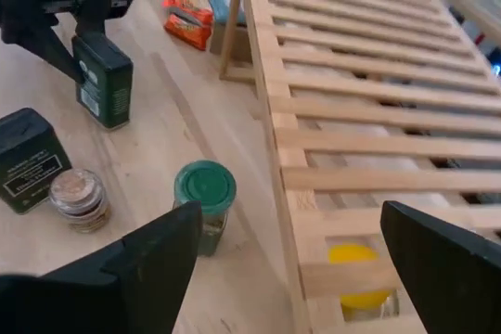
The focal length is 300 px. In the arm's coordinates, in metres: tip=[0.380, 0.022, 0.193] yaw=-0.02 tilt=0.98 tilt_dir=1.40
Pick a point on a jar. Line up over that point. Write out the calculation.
Jar: pixel (77, 190)
Going straight down, the gripper lands at: (228, 311)
Gap right in the picture: about -0.135 m
Gap up in the picture: about 0.072 m
Picture right, in the arm's axes = (cos(yaw), sin(yaw)) = (cos(-0.02), sin(-0.02)) = (1.000, -0.020)
Picture up, in the arm's axes = (-sin(yaw), cos(yaw)) = (0.020, 1.000)
Move = gap right * picture right + gap up * picture up = -0.135 * (1.000, -0.020) + 0.072 * (0.020, 1.000) = (-0.134, 0.075) m
Target = tip + move = (0.380, 0.022) + (-0.134, 0.075) = (0.246, 0.097) m
Distance to move = sqrt((-0.134)^2 + 0.075^2) = 0.154 m
Lined up already (within 0.02 m)? 0.154 >= 0.02, so no
